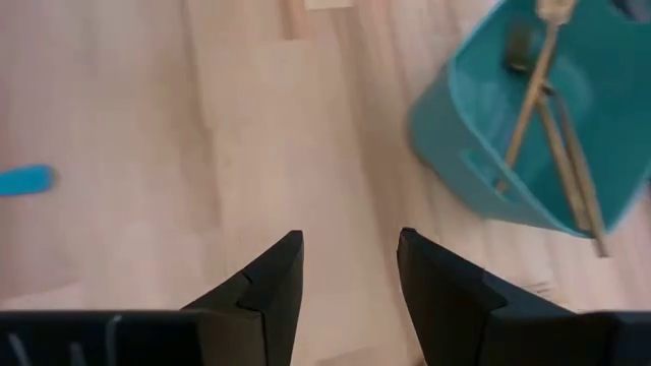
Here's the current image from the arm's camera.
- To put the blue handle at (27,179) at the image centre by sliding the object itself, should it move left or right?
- Right
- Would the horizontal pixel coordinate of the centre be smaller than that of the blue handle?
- No
